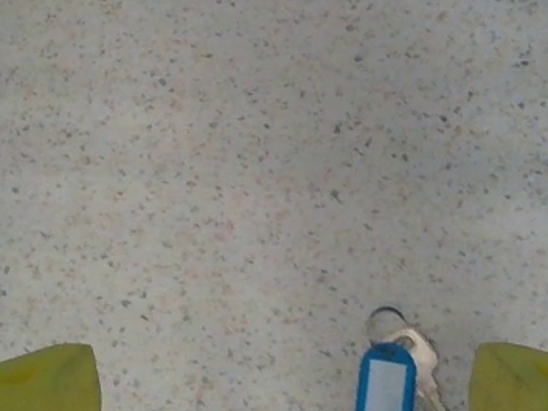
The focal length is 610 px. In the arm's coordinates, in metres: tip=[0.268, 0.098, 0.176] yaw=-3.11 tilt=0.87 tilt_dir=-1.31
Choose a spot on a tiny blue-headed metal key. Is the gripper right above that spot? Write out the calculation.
Tiny blue-headed metal key: pixel (387, 379)
Going straight down, the gripper lands at: (390, 383)
Offset right in the image ≈ -0.001 m
Offset up in the image ≈ 0.002 m
Image right, in the arm's axes = (cos(yaw), sin(yaw)) = (cos(-3.11), sin(-3.11)) = (-1.000, -0.032)
Image up, in the arm's axes = (-sin(yaw), cos(yaw)) = (0.032, -1.000)
Move = offset right × image right + offset up × image up = -0.001 × (-1.000, -0.032) + 0.002 × (0.032, -1.000) = (0.001, -0.002) m
New position = tip + move = (0.268, 0.098) + (0.001, -0.002) = (0.269, 0.096) m
Distance to move = √(0.001² + (-0.002)²) = 0.002 m
Lined up (within 0.02 m)? 0.002 < 0.02, so yes
